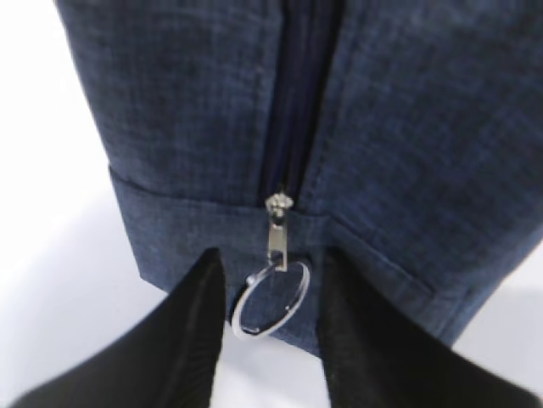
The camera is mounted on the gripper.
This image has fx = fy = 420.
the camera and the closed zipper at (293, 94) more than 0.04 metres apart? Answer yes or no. Yes
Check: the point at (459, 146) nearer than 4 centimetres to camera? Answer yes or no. No
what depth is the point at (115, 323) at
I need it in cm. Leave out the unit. 19.7
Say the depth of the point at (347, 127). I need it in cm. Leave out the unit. 8.3
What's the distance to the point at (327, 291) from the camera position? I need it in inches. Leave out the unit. 4.1
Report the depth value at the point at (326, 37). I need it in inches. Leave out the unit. 2.9
